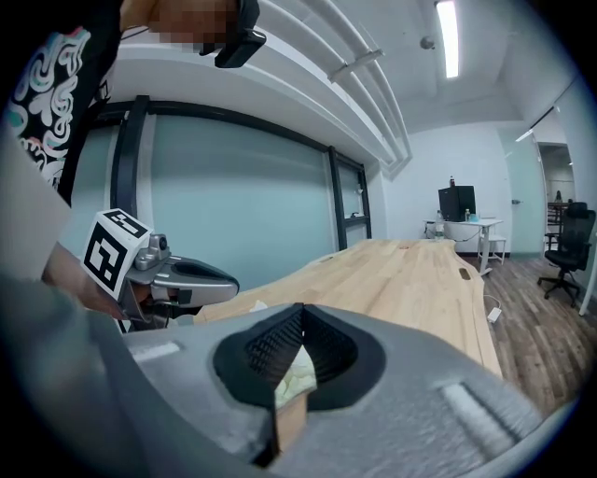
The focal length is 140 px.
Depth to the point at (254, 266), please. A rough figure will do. about 96 cm
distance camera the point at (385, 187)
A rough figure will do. about 223 cm
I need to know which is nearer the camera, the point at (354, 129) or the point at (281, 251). the point at (281, 251)
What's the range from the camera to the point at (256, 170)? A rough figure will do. about 96 cm
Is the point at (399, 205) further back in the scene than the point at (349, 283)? yes
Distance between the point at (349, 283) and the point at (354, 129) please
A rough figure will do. about 179 cm
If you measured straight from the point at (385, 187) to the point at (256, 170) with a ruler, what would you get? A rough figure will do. about 225 cm
